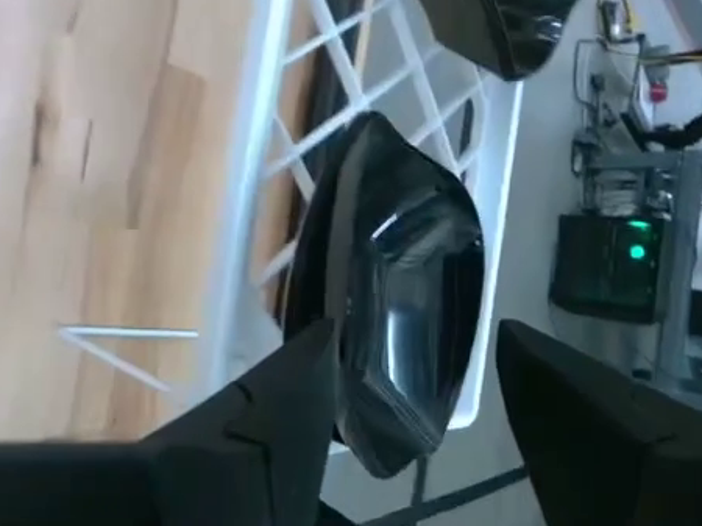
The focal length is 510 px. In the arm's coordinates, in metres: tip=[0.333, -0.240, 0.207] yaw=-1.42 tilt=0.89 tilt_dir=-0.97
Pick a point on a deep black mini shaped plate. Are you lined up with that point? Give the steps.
Deep black mini shaped plate: at (389, 263)
Going straight down, the gripper lands at: (81, 284)
Offset right in the image ≈ 0.021 m
Offset up in the image ≈ 0.015 m
Image right, in the arm's axes = (cos(yaw), sin(yaw)) = (cos(-1.42), sin(-1.42)) = (0.150, -0.989)
Image up, in the arm's axes = (-sin(yaw), cos(yaw)) = (0.989, 0.150)
Move = offset right * image right + offset up * image up = 0.021 * (0.150, -0.989) + 0.015 * (0.989, 0.150) = (0.018, -0.019) m
Target = tip + move = (0.333, -0.240) + (0.018, -0.019) = (0.351, -0.259) m
Distance to move = sqrt(0.018^2 + (-0.019)^2) = 0.026 m
Lined up (within 0.02 m)? 0.026 >= 0.02, so no
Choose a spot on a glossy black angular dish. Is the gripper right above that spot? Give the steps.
Glossy black angular dish: at (496, 8)
Going straight down, the gripper lands at: (81, 284)
Offset right in the image ≈ 0.058 m
Offset up in the image ≈ 0.095 m
Image right, in the arm's axes = (cos(yaw), sin(yaw)) = (cos(-1.42), sin(-1.42)) = (0.150, -0.989)
Image up, in the arm's axes = (-sin(yaw), cos(yaw)) = (0.989, 0.150)
Move = offset right * image right + offset up * image up = 0.058 * (0.150, -0.989) + 0.095 * (0.989, 0.150) = (0.103, -0.043) m
Target = tip + move = (0.333, -0.240) + (0.103, -0.043) = (0.436, -0.283) m
Distance to move = sqrt(0.103^2 + (-0.043)^2) = 0.112 m
Lined up (within 0.02 m)? 0.112 >= 0.02, so no
